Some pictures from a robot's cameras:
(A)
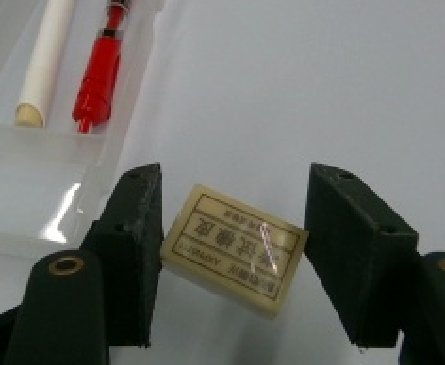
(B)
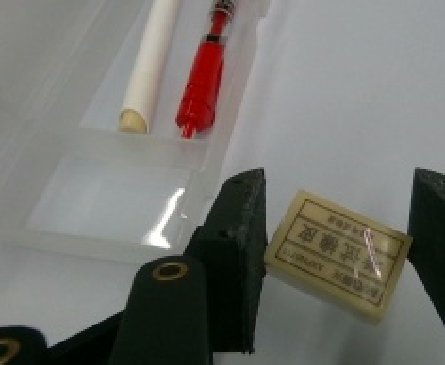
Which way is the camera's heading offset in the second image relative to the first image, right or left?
left
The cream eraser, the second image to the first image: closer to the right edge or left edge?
left edge
